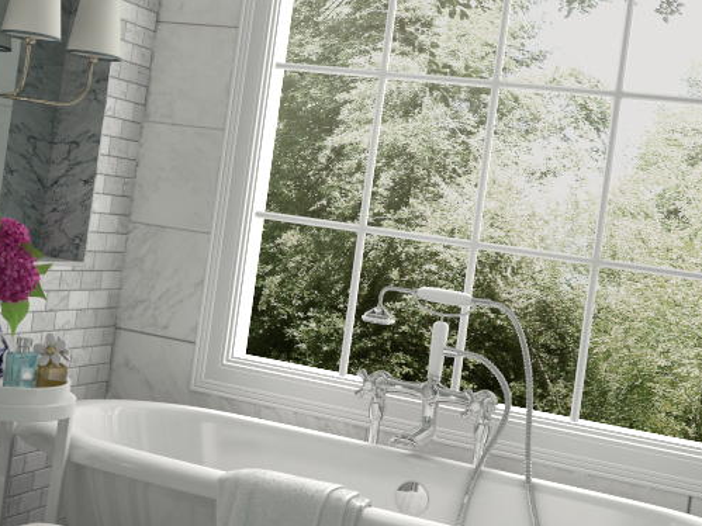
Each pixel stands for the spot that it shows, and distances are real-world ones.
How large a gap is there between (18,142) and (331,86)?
575 cm

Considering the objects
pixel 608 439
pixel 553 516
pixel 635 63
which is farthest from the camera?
pixel 635 63

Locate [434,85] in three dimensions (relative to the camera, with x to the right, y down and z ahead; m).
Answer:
(0.62, -1.33, 9.35)

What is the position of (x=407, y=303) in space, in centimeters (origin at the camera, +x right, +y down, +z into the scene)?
(41, 29, 942)

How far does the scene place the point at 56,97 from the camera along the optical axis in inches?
166

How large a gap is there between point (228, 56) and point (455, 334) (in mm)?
5262

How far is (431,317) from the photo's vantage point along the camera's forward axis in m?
9.36

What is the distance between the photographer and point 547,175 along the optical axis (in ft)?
29.8

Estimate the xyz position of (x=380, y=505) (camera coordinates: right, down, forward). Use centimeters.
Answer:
(8, 72, 381)

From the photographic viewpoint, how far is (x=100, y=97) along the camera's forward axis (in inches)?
164

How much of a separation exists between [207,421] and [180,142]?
3.33 feet

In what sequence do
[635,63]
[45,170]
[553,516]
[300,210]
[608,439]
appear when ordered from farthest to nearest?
1. [300,210]
2. [635,63]
3. [45,170]
4. [608,439]
5. [553,516]

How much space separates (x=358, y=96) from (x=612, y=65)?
6.19 ft

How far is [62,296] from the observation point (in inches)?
161

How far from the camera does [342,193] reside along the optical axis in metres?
9.59

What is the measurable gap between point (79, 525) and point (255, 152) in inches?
57.6

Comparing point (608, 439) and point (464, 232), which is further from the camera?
point (464, 232)

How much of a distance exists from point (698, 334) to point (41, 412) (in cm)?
646

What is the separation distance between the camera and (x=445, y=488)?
3.76 meters

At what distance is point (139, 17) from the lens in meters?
4.29

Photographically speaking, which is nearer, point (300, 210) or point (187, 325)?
point (187, 325)

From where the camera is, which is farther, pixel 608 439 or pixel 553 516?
pixel 608 439

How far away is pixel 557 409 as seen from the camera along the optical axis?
9055mm
